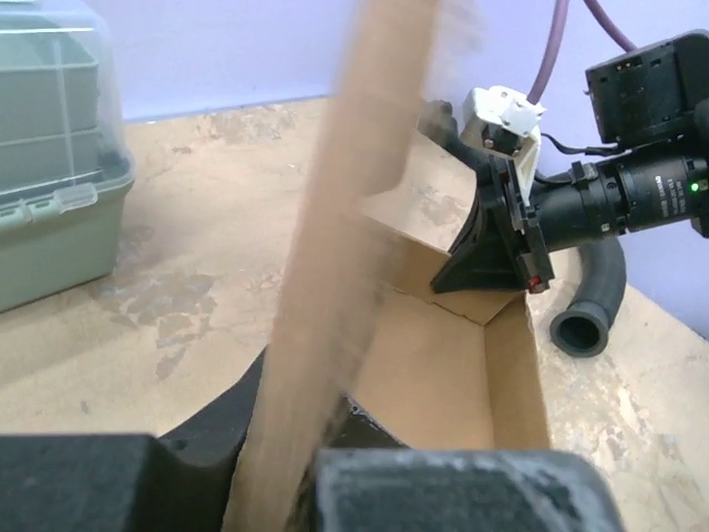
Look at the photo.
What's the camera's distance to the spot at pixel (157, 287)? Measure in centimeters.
It's roughly 40.8 cm from the lens.
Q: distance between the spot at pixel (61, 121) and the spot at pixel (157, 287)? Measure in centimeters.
~17.0 cm
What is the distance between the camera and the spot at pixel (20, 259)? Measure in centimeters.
The spot at pixel (20, 259) sits about 31.0 cm away.
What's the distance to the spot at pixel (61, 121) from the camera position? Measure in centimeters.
27.6 cm, roughly.
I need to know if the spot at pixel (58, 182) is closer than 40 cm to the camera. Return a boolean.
True
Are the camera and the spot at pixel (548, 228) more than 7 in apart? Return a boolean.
True
